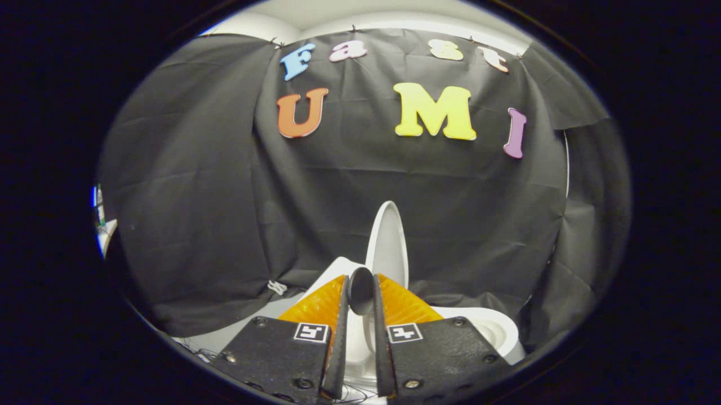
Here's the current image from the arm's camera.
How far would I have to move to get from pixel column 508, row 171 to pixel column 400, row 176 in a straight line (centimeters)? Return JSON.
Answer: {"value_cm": 62.0}
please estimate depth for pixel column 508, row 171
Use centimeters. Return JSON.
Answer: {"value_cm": 73.7}
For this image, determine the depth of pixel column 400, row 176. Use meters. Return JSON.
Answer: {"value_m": 0.887}
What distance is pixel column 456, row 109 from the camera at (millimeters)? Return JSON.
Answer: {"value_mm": 688}
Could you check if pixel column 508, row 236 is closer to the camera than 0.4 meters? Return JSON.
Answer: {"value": false}
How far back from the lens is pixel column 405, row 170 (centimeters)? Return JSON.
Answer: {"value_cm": 86.8}
